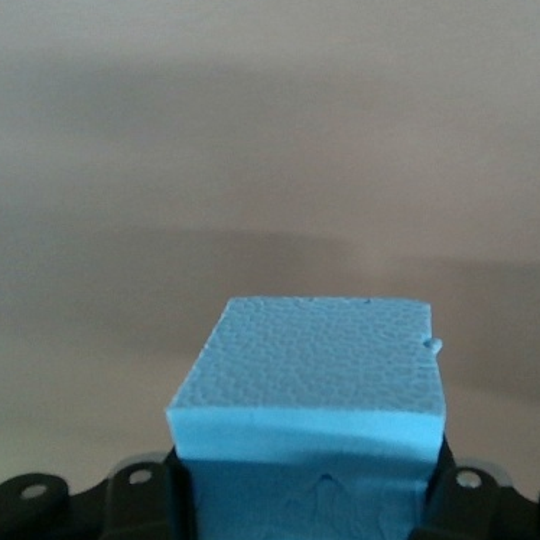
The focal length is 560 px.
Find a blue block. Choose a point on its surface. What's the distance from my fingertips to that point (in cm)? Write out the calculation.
Where the fingertips would meet: at (320, 450), depth ~ 16.4 cm
Blue block: at (308, 409), depth ~ 11.3 cm
Forward = object depth - fingertip depth = 11.3 - 16.4 = -5.1 cm
Right of the fingertips ~ 0.1 cm
Down from the fingertips ~ -2.8 cm
Total distance = sqrt(forward**2 + right**2 + down**2) = sqrt((-5.1)**2 + 0.1**2 + (-2.8)**2) = 5.8 cm
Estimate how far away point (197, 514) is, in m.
0.12
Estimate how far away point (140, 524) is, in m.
0.10
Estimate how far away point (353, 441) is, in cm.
11.3
